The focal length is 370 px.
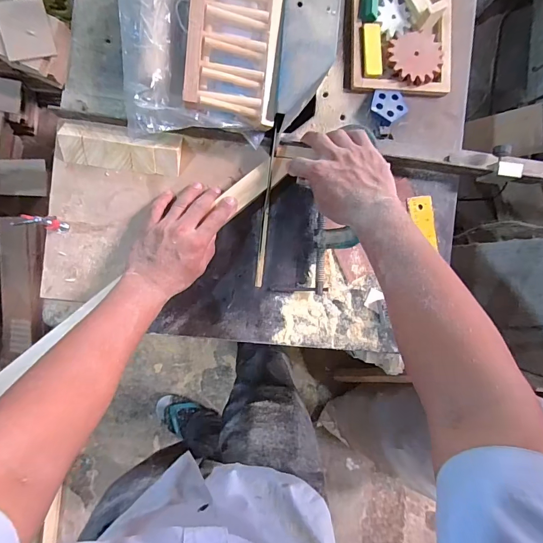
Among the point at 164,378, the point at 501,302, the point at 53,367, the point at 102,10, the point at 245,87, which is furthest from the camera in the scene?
the point at 164,378

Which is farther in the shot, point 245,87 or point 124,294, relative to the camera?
point 245,87

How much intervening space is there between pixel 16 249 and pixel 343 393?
3.531 ft

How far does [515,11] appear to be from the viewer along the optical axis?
139.8 centimetres

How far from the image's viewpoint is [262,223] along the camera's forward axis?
559mm

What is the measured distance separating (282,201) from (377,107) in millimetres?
202

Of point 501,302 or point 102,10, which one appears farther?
point 501,302

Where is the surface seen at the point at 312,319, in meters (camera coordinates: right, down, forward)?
(0.064, 0.074, 0.569)

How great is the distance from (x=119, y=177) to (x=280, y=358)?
18.78 inches

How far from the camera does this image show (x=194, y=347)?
4.253ft

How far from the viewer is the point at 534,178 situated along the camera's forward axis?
59.4 centimetres

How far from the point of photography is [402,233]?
383mm

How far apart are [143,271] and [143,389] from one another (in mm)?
953

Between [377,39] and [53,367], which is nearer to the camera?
[53,367]

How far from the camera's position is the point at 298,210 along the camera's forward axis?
22.16 inches

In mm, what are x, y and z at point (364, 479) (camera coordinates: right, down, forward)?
(334, 749, 1336)

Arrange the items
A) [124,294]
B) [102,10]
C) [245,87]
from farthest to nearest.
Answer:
[102,10] > [245,87] > [124,294]

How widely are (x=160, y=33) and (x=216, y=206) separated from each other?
0.728 ft

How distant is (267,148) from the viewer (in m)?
0.536

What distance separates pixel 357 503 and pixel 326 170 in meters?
1.361

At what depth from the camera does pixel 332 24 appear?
18.87 inches

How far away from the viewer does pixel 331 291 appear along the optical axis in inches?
22.53

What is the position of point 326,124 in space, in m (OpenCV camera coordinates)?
(0.084, -0.226, 0.573)
